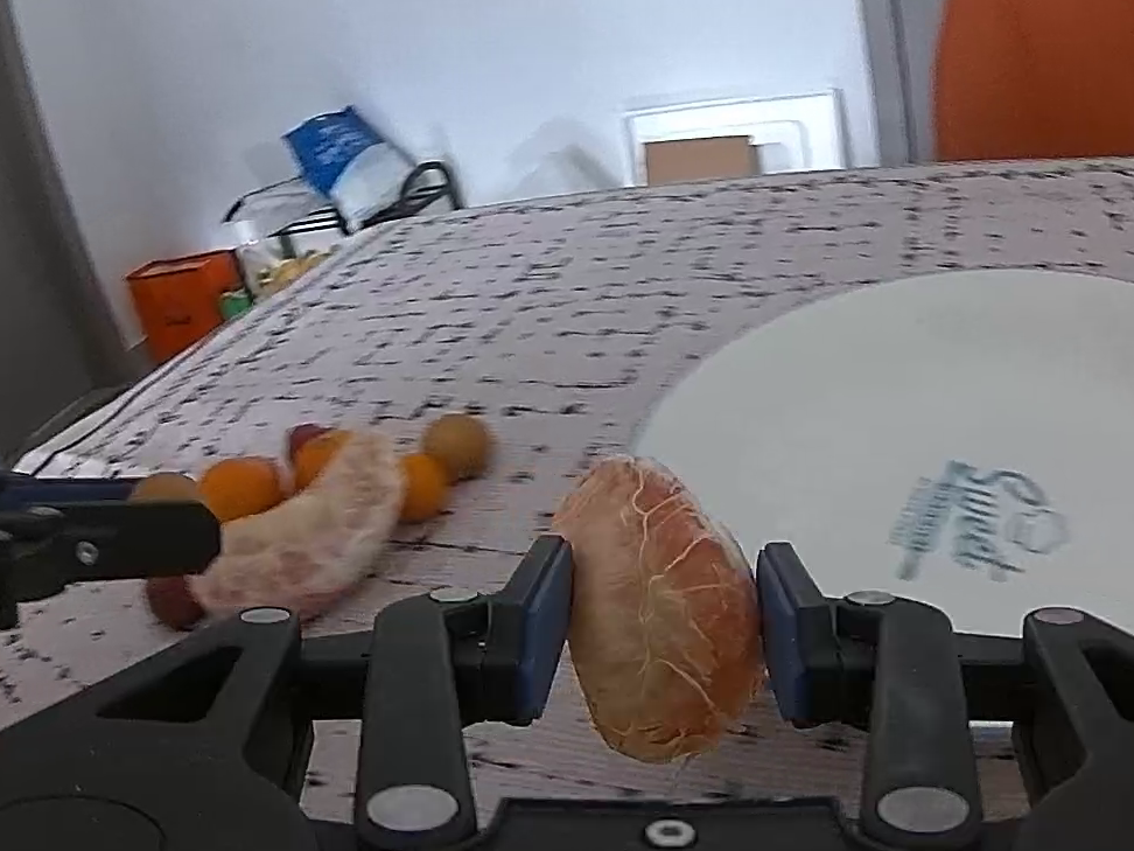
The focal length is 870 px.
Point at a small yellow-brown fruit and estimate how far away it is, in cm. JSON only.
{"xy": [460, 445], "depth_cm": 31.5}
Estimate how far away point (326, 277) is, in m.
0.583
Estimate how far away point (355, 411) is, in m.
0.378
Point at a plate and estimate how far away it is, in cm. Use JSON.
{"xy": [992, 445], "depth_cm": 26.9}
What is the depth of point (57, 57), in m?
2.192
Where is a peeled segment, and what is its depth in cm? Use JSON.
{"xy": [667, 625], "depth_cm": 11.9}
